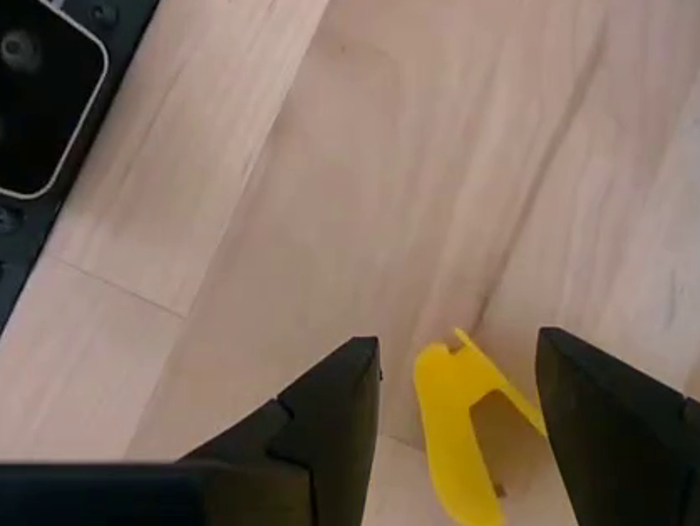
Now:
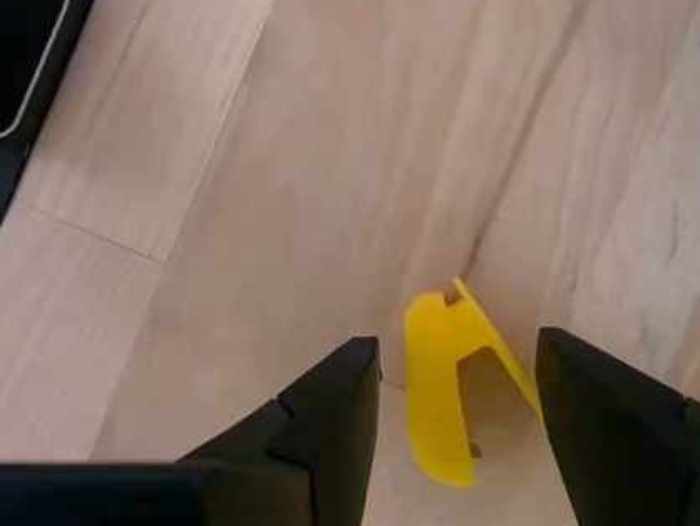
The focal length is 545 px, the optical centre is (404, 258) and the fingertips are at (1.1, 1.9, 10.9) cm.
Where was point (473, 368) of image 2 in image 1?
[485, 413]
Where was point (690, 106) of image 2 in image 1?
[687, 180]
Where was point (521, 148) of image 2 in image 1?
[527, 215]
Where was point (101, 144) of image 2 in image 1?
[129, 201]
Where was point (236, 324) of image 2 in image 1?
[253, 374]
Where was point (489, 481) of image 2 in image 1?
[516, 522]
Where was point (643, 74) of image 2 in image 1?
[642, 150]
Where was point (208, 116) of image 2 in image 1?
[232, 176]
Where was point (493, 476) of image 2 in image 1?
[518, 517]
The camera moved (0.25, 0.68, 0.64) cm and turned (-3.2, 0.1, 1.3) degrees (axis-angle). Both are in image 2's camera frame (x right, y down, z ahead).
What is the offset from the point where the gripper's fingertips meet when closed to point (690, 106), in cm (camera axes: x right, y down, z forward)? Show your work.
In image 1: (687, 180)
Lens distortion: small
Corrected for the turn = (687, 180) rotated by (3.2, -0.1, -1.3) degrees = (686, 142)
Parallax in y = 142 - 106 = 36 px
Pixels from centre = 142 - 258 = -116 px
Depth = (focal length * move down - pixels from centre * move ahead) / parallax = (545 * 0.68 - (-116) * 0.64) / 36 = (370.6 - (-74.24)) / 36 = 444.84 / 36 = 12.4 cm
Right of the camera = (x - centre x) * depth / focal length = (690 - 404) * 12.4 / 545 = 6.5 cm
Down from the camera = (y - centre y) * depth / focal length = (106 - 258) * 12.4 / 545 = -3.5 cm
From the fingertips = (right, down, depth) - fingertips = (6.5, -3.5, 12.4) - (1.1, 1.9, 10.9) = (5.4, -5.4, 1.5) cm
Between the fingers? no
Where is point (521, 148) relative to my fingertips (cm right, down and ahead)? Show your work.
In image 1: (527, 215)
Lens distortion: small
Corrected for the turn = (527, 215) rotated by (3.2, -0.1, -1.3) degrees = (525, 181)
Parallax in y = 181 - 148 = 33 px
Pixels from centre = 181 - 258 = -77 px
Depth = (focal length * move down - pixels from centre * move ahead) / parallax = (545 * 0.68 - (-77) * 0.64) / 33 = (370.6 - (-49.28)) / 33 = 419.88 / 33 = 12.7 cm
Right of the camera = (x - centre x) * depth / focal length = (521 - 404) * 12.7 / 545 = 2.7 cm
Down from the camera = (y - centre y) * depth / focal length = (148 - 258) * 12.7 / 545 = -2.6 cm
From the fingertips = (right, down, depth) - fingertips = (2.7, -2.6, 12.7) - (1.1, 1.9, 10.9) = (1.6, -4.5, 1.8) cm
Between the fingers? no
